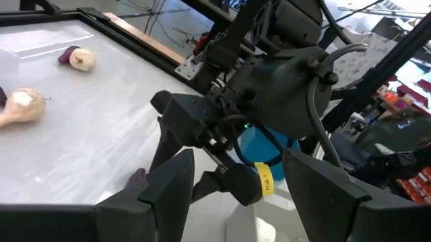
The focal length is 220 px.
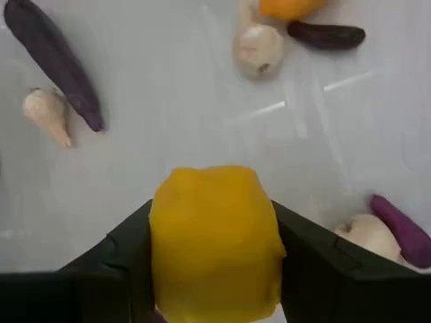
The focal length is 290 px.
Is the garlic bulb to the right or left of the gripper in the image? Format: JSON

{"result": "left"}

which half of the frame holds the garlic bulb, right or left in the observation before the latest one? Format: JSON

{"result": "left"}

